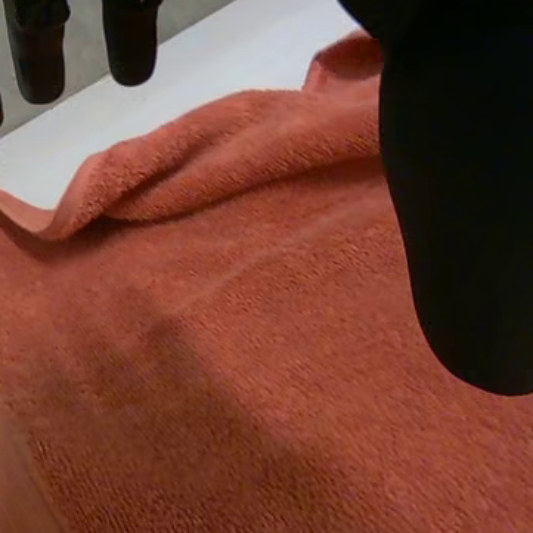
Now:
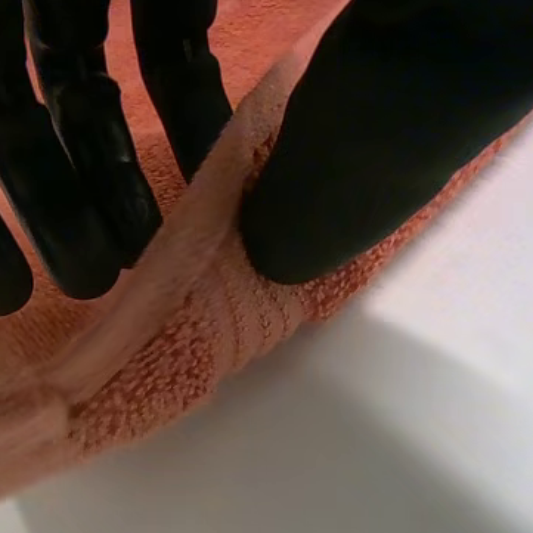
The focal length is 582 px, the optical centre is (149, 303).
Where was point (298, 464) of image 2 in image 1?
out of view
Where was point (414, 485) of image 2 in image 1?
out of view
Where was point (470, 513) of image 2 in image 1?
out of view
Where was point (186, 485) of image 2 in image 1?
out of view
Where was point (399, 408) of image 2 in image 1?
out of view
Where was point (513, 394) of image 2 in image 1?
out of view
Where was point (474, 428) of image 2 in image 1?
out of view
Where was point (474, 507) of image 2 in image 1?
out of view
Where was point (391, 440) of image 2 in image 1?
out of view
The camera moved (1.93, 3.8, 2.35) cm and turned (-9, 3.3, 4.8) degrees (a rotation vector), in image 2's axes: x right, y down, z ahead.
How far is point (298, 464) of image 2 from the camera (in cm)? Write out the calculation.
Match in image 1: out of view, so can't triangulate
Depth by eye ≈ 15.4 cm
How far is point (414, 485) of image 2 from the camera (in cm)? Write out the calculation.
Match in image 1: out of view, so can't triangulate
Depth by eye ≈ 14.4 cm
